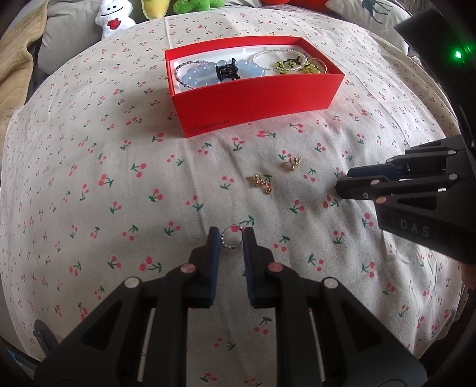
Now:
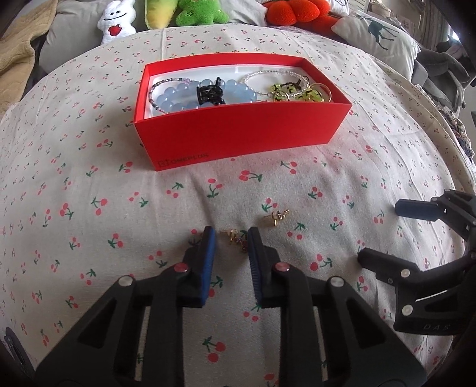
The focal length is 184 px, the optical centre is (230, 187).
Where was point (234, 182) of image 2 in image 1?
[254, 139]
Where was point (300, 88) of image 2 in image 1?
[299, 63]
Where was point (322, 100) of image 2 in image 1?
[319, 72]
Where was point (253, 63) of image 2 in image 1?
[257, 45]
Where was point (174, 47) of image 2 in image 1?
[179, 34]
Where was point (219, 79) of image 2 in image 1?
[233, 59]
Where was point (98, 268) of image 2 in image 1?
[140, 223]
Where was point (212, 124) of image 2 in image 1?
[233, 94]
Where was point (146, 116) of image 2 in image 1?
[176, 92]
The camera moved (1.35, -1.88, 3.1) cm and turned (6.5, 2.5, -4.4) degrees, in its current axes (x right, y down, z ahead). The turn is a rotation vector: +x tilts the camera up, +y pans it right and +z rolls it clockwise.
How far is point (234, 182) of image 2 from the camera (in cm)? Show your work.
Match in image 1: (254, 139)
Lens distortion: small
Without the rotation = (254, 139) rotated by (-6.5, -2.5, 4.4) degrees = (248, 163)
Disparity in y = 163 − 182 = -19 px
Pixels from centre = 163 − 187 = -24 px
Depth = (focal length × move down − pixels from centre × move ahead) ÷ disparity = (184 × (-1.88) − (-24) × 3.1) ÷ (-19) = (-345.92 − (-74.4)) ÷ (-19) = -271.52 ÷ (-19) = 14.3 cm
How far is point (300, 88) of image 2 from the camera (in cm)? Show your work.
Match in image 1: (299, 63)
Lens distortion: too large to triangulate
Estimated depth ≈ 15.5 cm
